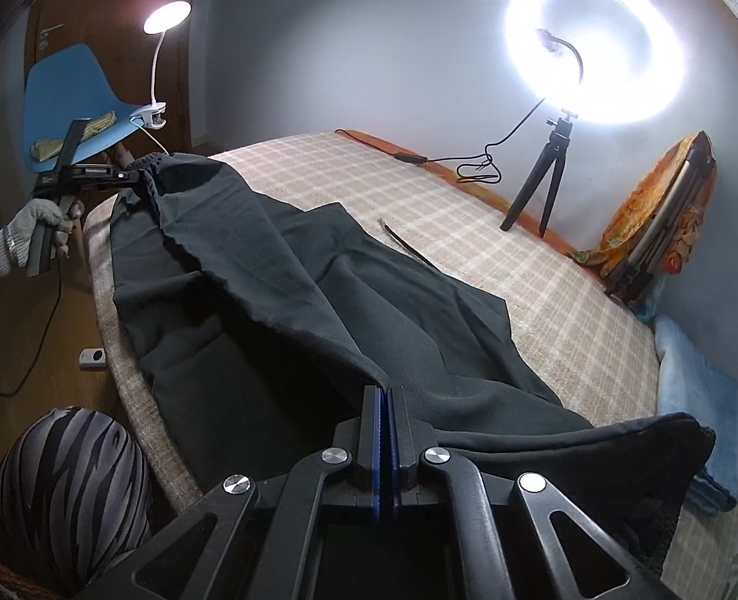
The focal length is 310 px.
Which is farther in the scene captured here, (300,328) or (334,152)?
(334,152)

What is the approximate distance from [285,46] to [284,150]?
1.771 ft

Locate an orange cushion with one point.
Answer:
(657, 204)

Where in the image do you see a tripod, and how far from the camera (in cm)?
(560,140), 34.4 cm

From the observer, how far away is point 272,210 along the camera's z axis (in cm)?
36.1

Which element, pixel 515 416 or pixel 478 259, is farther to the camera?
pixel 478 259

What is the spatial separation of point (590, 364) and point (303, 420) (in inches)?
11.95

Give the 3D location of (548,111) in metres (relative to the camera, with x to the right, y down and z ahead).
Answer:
(0.265, -0.286, 0.348)

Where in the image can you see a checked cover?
(501, 265)

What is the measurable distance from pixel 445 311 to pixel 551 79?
37.7cm

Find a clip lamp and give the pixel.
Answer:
(165, 17)

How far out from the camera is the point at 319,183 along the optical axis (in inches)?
17.77

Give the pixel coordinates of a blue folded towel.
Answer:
[698, 417]

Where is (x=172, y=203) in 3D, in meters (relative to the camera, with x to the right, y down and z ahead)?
(-0.254, -0.125, 0.331)

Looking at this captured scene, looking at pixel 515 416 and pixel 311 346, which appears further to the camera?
pixel 515 416

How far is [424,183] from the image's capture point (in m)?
0.502

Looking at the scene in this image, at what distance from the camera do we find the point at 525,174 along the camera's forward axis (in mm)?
446

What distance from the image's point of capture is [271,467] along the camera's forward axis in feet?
0.560

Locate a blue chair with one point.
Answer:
(66, 103)

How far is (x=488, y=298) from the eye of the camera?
312 mm

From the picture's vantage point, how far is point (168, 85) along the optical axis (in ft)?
3.508

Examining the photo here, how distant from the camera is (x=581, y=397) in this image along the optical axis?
248 mm

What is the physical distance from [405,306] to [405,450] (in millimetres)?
211
